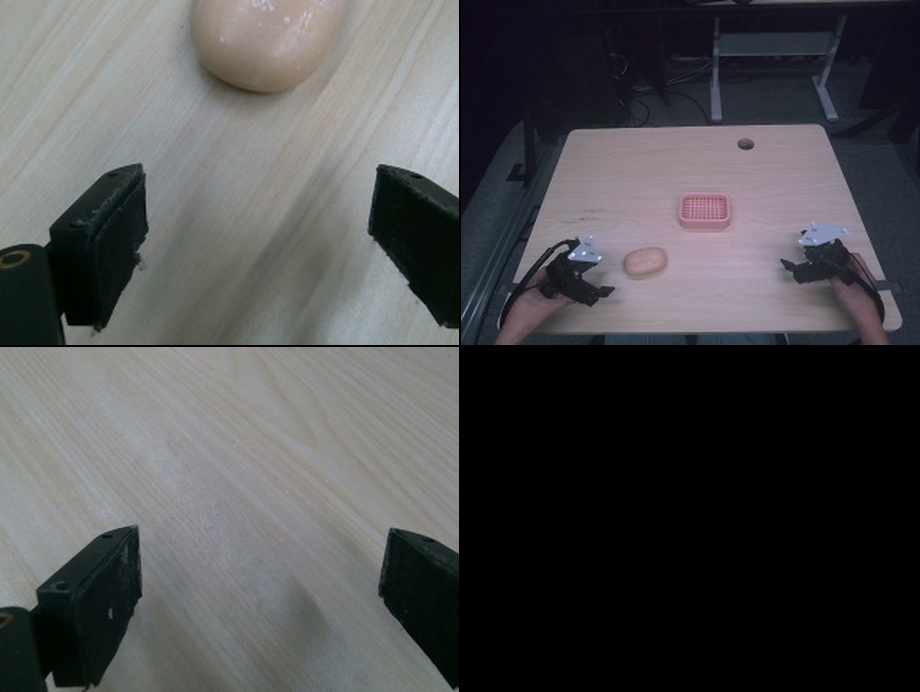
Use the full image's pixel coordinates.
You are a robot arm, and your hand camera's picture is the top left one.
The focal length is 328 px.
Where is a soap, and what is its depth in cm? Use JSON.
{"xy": [270, 30], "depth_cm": 11.4}
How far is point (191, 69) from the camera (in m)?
0.140
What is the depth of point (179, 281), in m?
0.124
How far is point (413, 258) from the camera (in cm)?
8.0
